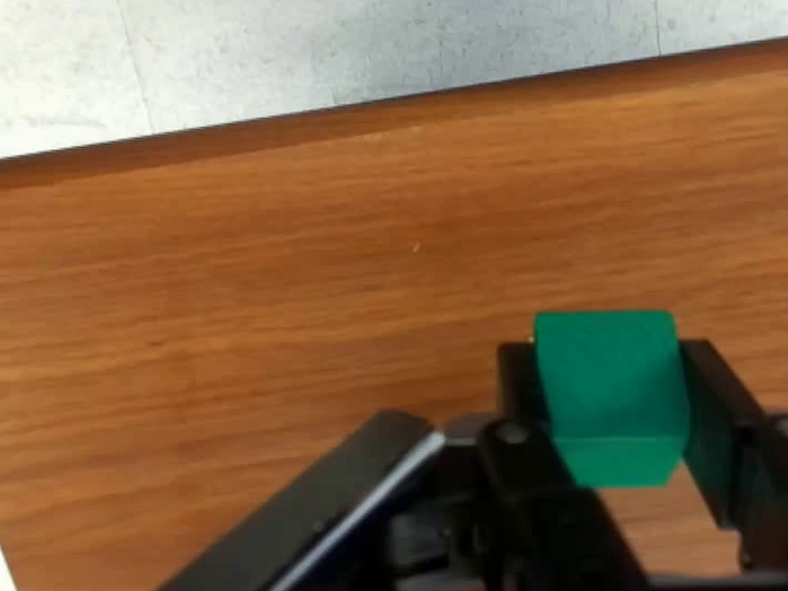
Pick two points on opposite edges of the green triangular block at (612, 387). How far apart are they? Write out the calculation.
Physical size ≈ 3.5 cm
Opposite edges: (611, 310), (615, 488)
Apparent size = √((615 - 611)² + (488 - 310)²) = 178 px
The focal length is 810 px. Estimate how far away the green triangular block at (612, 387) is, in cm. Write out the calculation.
Depth = focal length × physical size / apparent size = 810 × 3.5 / 178 = 15.9 cm
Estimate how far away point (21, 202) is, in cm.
23.6
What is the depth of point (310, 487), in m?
0.111
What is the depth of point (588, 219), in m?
0.237
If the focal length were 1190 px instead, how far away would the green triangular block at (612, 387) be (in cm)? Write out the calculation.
Depth = focal length × physical size / apparent size = 1190 × 3.5 / 178 = 23.4 cm
